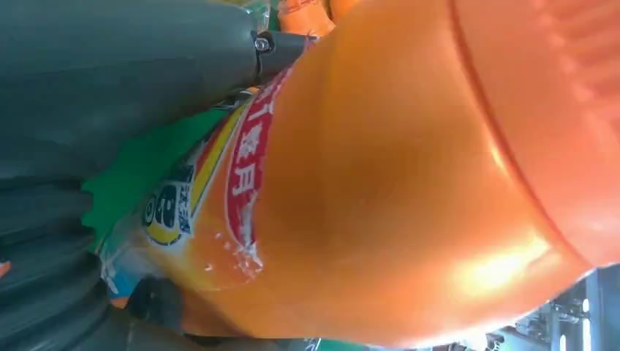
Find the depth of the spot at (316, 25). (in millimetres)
roughly 343 millimetres
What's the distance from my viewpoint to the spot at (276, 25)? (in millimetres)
roughly 337 millimetres
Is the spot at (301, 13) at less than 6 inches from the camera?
no
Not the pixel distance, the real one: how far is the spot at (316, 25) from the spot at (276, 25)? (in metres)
roughly 0.044 metres
